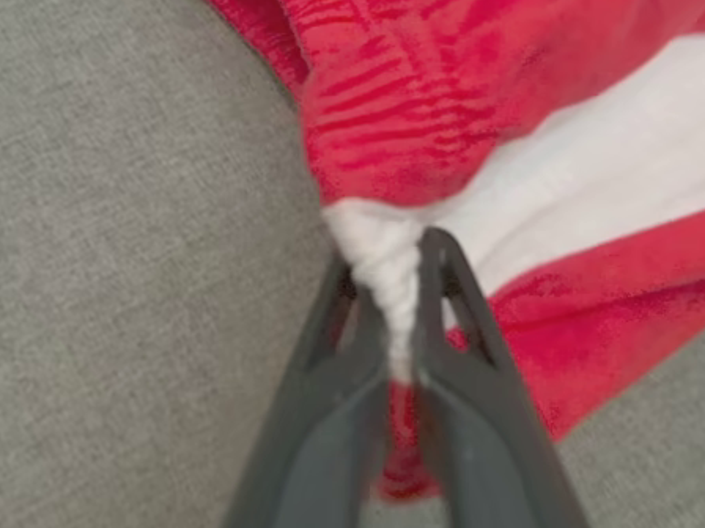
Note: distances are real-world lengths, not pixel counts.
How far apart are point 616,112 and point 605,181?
0.045ft

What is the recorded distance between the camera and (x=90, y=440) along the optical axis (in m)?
0.163

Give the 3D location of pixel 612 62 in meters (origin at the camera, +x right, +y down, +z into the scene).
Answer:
(0.047, -0.037, 0.133)

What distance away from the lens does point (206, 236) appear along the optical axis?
0.180 m

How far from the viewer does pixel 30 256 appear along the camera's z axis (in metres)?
0.177

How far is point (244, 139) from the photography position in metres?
0.191

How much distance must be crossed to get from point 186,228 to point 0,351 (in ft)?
0.150

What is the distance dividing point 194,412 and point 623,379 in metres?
0.089

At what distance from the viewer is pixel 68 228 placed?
0.180 metres

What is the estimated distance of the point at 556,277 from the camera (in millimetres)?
136

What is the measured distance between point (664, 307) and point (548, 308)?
0.036 metres

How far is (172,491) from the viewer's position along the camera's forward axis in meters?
0.160

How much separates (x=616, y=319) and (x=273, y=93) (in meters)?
0.101

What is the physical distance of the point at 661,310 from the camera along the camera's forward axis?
6.23 inches

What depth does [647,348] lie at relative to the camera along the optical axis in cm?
15.8

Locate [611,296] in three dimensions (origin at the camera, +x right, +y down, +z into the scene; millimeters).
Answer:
(48, 6, 142)

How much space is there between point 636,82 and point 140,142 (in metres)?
0.116

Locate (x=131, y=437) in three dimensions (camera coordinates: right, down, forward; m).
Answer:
(-0.044, 0.035, 0.163)
